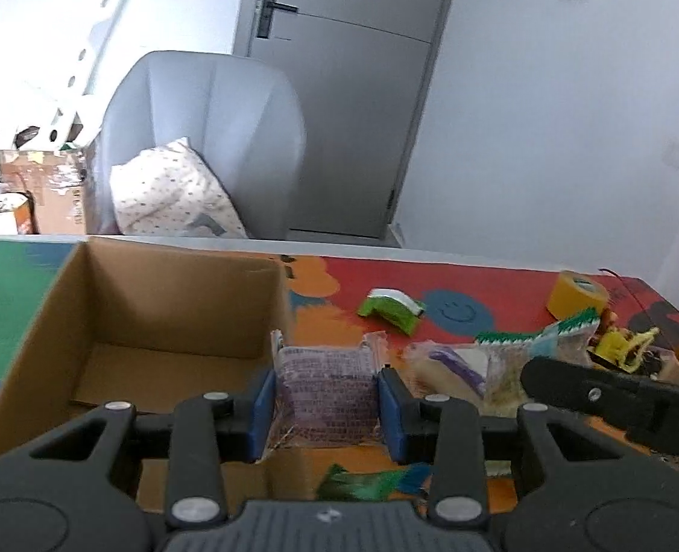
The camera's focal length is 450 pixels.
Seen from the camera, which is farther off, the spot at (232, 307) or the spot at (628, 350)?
The spot at (628, 350)
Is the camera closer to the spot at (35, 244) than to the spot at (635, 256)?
Yes
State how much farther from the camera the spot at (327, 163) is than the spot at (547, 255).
90.3 centimetres
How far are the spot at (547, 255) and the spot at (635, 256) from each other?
32.8 centimetres
